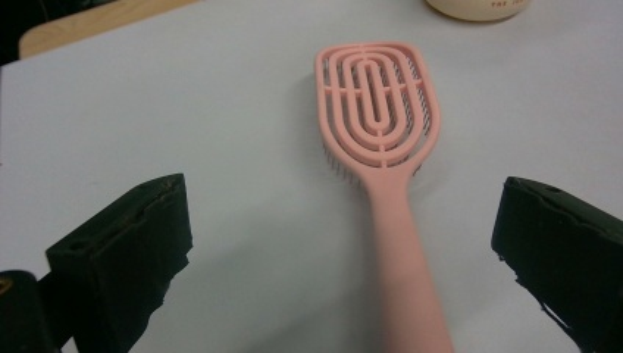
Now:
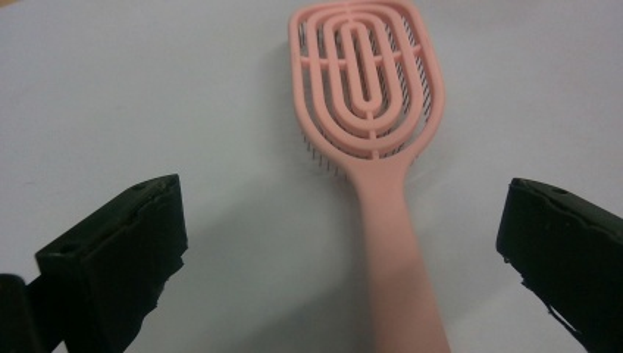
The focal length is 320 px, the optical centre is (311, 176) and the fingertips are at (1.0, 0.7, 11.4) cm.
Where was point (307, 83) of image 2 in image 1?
[329, 106]
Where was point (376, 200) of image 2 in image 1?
[384, 200]
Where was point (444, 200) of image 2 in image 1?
[442, 207]
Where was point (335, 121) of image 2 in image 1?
[351, 136]
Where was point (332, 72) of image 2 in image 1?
[350, 99]
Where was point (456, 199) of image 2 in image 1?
[453, 206]
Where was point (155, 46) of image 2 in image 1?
[199, 74]
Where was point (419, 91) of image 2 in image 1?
[420, 116]
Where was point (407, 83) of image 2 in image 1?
[411, 109]
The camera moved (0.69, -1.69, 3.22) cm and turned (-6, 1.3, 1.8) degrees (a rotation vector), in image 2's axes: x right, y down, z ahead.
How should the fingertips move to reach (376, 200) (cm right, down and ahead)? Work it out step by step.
Match in image 1: (384, 200)
Lens distortion: small
Corrected for the turn = (384, 200) rotated by (6, -1.3, -1.8) degrees = (376, 164)
Shift in y = 164 - 200 = -36 px
Pixels from centre = 164 - 176 = -12 px
Depth = (focal length · move down - pixels from centre · move ahead) / shift = (320 · (-1.69) - (-12) · 3.22) / (-36) = (-540.8 - (-38.64)) / (-36) = -502.16 / (-36) = 13.9 cm
Right of the camera = (x - centre x) · depth / focal length = (376 - 311) · 13.9 / 320 = 2.8 cm
Down from the camera = (y - centre y) · depth / focal length = (200 - 176) · 13.9 / 320 = 1.0 cm
From the fingertips = (right, down, depth) - fingertips = (2.8, 1.0, 13.9) - (1.0, 0.7, 11.4) = (1.8, 0.3, 2.5) cm
Between the fingers? no
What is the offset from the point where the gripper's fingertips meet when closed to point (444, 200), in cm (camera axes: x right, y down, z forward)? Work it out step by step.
Match in image 1: (442, 207)
Lens distortion: small
Corrected for the turn = (442, 207) rotated by (6, -1.3, -1.8) degrees = (433, 169)
Shift in y = 169 - 200 = -31 px
Pixels from centre = 169 - 176 = -7 px
Depth = (focal length · move down - pixels from centre · move ahead) / shift = (320 · (-1.69) - (-7) · 3.22) / (-31) = (-540.8 - (-22.54)) / (-31) = -518.26 / (-31) = 16.7 cm
Right of the camera = (x - centre x) · depth / focal length = (444 - 311) · 16.7 / 320 = 6.9 cm
Down from the camera = (y - centre y) · depth / focal length = (200 - 176) · 16.7 / 320 = 1.3 cm
From the fingertips = (right, down, depth) - fingertips = (6.9, 1.3, 16.7) - (1.0, 0.7, 11.4) = (5.9, 0.6, 5.3) cm
Between the fingers? no
